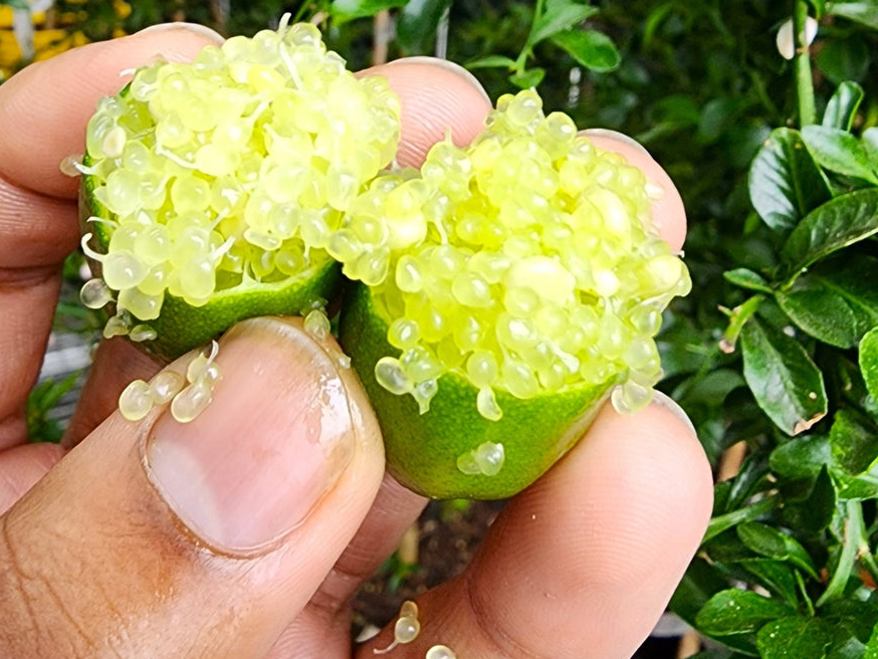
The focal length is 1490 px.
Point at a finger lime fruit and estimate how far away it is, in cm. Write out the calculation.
Pixel: (503, 299)
Endpoints: (430, 495), (570, 121)
Apparent size = sqrt((570 - 430)^2 + (495 - 121)^2) = 399 px
True size: about 3.2 cm
Depth = focal length * true size / apparent size = 1490 * 3.2 / 399 = 11.9 cm
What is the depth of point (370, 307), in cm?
12.1
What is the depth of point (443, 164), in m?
0.12
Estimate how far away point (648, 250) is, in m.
0.12
